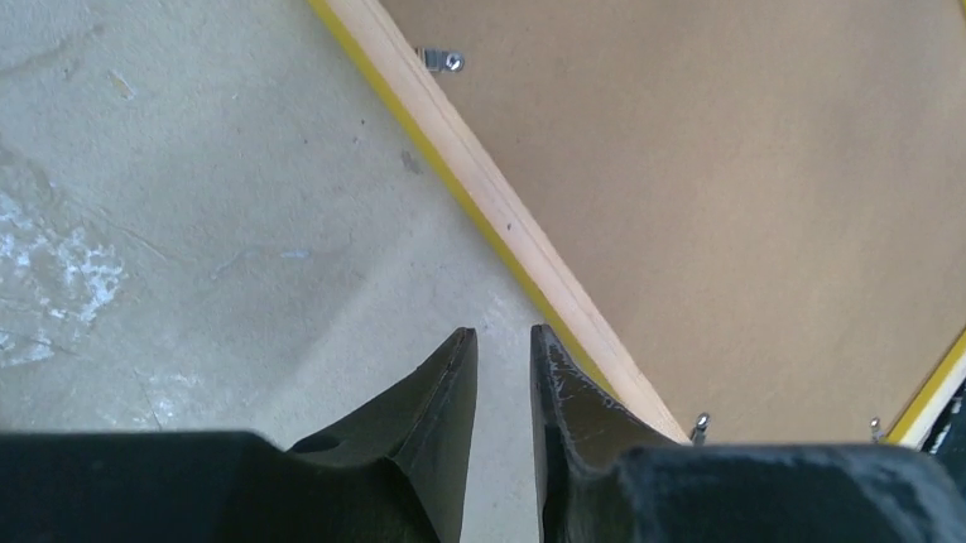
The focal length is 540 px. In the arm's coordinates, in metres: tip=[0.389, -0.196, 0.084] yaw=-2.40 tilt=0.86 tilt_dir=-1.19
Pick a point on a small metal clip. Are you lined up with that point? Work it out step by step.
Small metal clip: at (441, 59)
Going straight down, the gripper lands at: (442, 301)
Error right in the picture ≈ -0.003 m
Error up in the picture ≈ 0.093 m
Picture right, in the arm's axes = (cos(yaw), sin(yaw)) = (cos(-2.40), sin(-2.40)) = (-0.737, -0.675)
Picture up, in the arm's axes = (-sin(yaw), cos(yaw)) = (0.675, -0.737)
Move = error right * picture right + error up * picture up = -0.003 * (-0.737, -0.675) + 0.093 * (0.675, -0.737) = (0.065, -0.067) m
New position = tip + move = (0.389, -0.196) + (0.065, -0.067) = (0.454, -0.263) m
Distance to move = sqrt(0.065^2 + (-0.067)^2) = 0.093 m
Lined up (within 0.02 m)? 0.093 >= 0.02, so no
